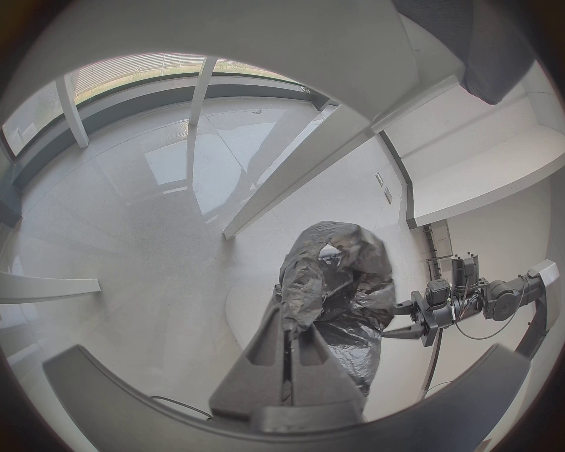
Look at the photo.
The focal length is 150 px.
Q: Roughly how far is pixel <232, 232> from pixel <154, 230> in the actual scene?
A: 173 millimetres
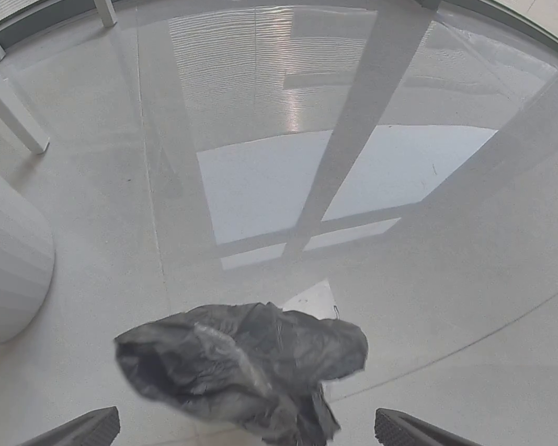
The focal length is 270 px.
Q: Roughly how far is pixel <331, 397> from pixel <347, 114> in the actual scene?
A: 375 millimetres
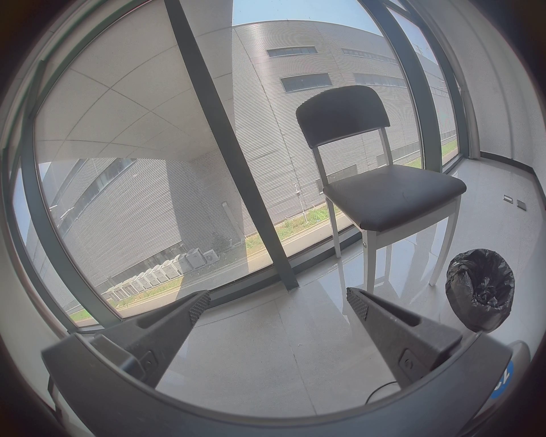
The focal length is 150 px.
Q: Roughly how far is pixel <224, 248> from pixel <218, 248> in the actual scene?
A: 28 millimetres
